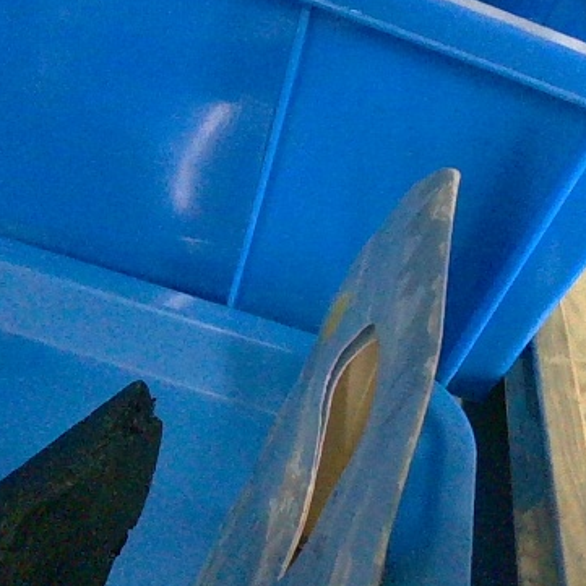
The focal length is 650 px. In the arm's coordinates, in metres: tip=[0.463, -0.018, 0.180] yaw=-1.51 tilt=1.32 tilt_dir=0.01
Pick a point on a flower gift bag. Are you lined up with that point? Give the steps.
Flower gift bag: pixel (398, 312)
Spot straight below the gripper: (424, 403)
Offset right in the picture ≈ -0.004 m
Offset up in the picture ≈ 0.015 m
Picture right, in the arm's axes = (cos(yaw), sin(yaw)) = (cos(-1.51), sin(-1.51)) = (0.061, -0.998)
Picture up, in the arm's axes = (-sin(yaw), cos(yaw)) = (0.998, 0.061)
Move = offset right * picture right + offset up * picture up = -0.004 * (0.061, -0.998) + 0.015 * (0.998, 0.061) = (0.015, 0.005) m
Goal = tip + move = (0.463, -0.018) + (0.015, 0.005) = (0.478, -0.013) m
Distance to move = sqrt(0.015^2 + 0.005^2) = 0.016 m
Lined up (within 0.02 m)? 0.016 < 0.02, so yes
